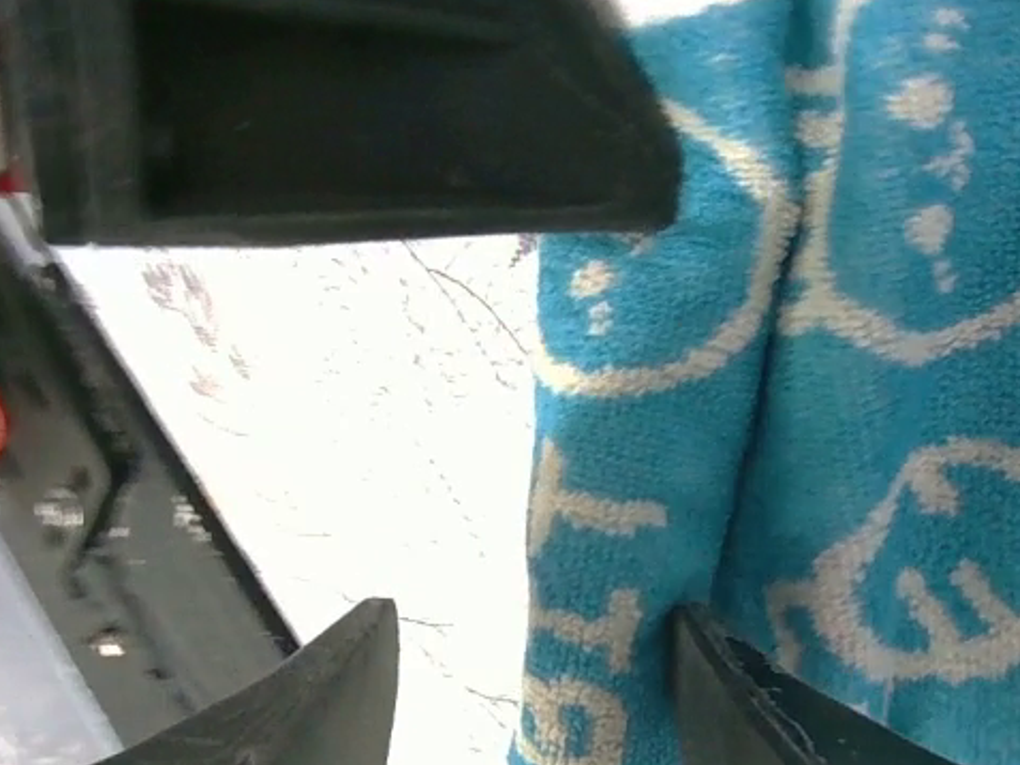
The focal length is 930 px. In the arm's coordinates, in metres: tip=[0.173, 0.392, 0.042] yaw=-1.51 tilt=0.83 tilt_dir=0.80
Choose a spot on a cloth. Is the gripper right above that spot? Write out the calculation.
Cloth: pixel (984, 411)
Spot straight below the gripper: (531, 616)
Gap right in the image ≈ 0.058 m
Gap up in the image ≈ 0.037 m
Image right, in the arm's axes = (cos(yaw), sin(yaw)) = (cos(-1.51), sin(-1.51)) = (0.061, -0.998)
Image up, in the arm's axes = (-sin(yaw), cos(yaw)) = (0.998, 0.061)
Move = gap right × image right + gap up × image up = 0.058 × (0.061, -0.998) + 0.037 × (0.998, 0.061) = (0.040, -0.056) m
New position = tip + move = (0.173, 0.392) + (0.040, -0.056) = (0.213, 0.336) m
Distance to move = √(0.040² + (-0.056)²) = 0.069 m
Lined up (within 0.02 m)? 0.069 ≥ 0.02, so no
